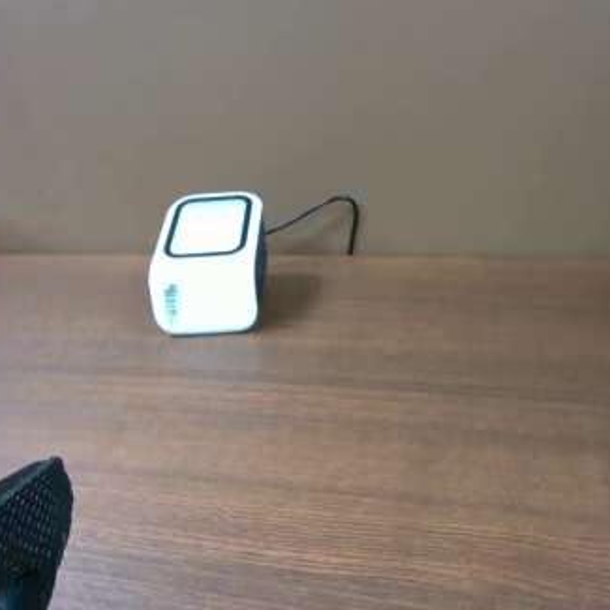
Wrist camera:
Operator: From the fingertips, how far forward (along the gripper axis) is the scanner? (in mm) Leave out the unit.
Robot: 386
Operator: The scanner sideways from the fingers: how far? (in mm) Leave out the unit. Positive means right.
Robot: -125
